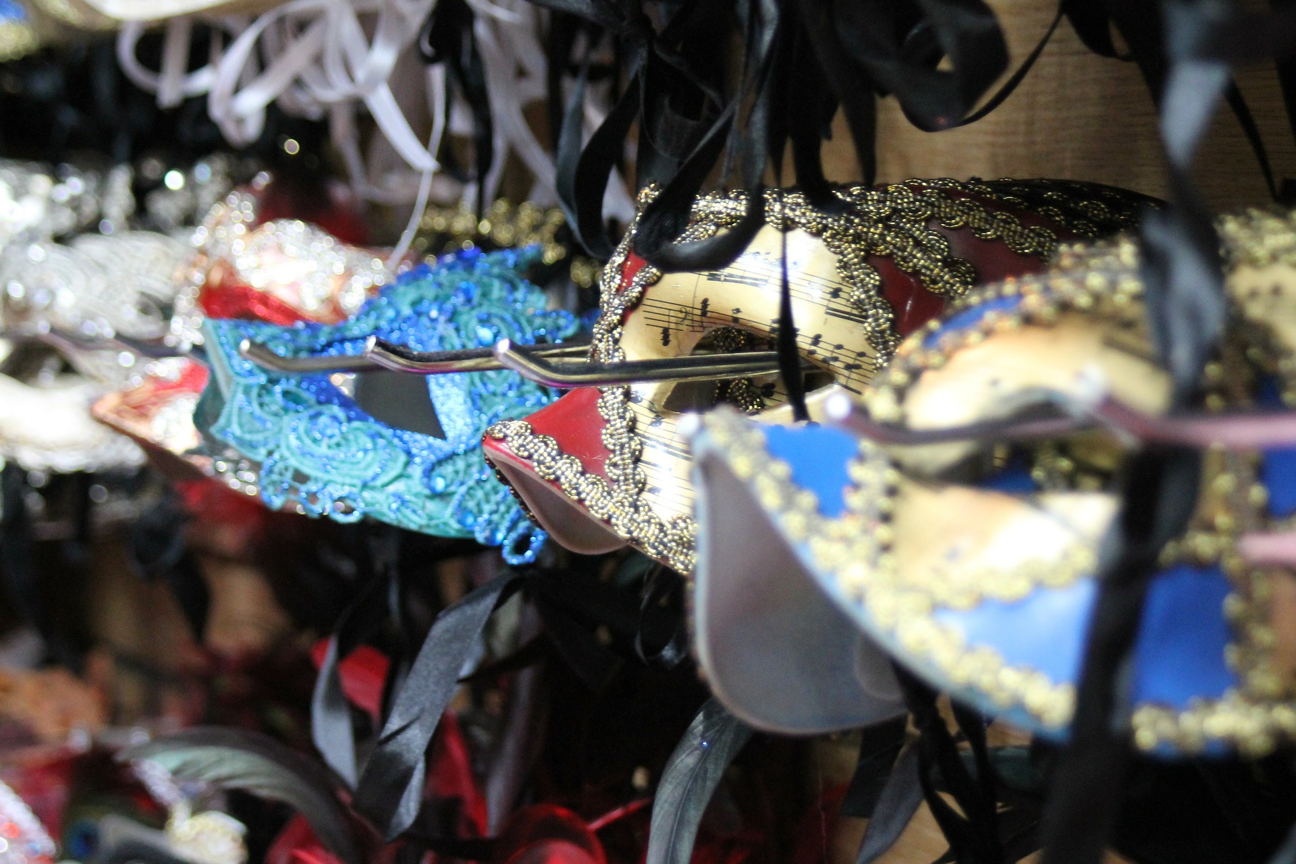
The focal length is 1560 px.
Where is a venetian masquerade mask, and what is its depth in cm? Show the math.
Position in the image: (734, 315)
Opposite edges: (511, 480), (1118, 191)
Size in the image = √((1118 - 511)² + (480 - 191)²) = 672 px
True size ≈ 14.9 cm
Depth = focal length · true size / size in the image = 1560 · 14.9 / 672 = 34.6 cm
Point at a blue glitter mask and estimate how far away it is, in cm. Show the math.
Position in the image: (372, 449)
Opposite edges: (211, 437), (577, 331)
Size in the image = √((577 - 211)² + (437 - 331)²) = 381 px
True size ≈ 10.6 cm
Depth = focal length · true size / size in the image = 1560 · 10.6 / 381 = 43.4 cm
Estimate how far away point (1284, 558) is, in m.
0.255
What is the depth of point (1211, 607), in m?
0.256
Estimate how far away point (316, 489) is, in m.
0.428
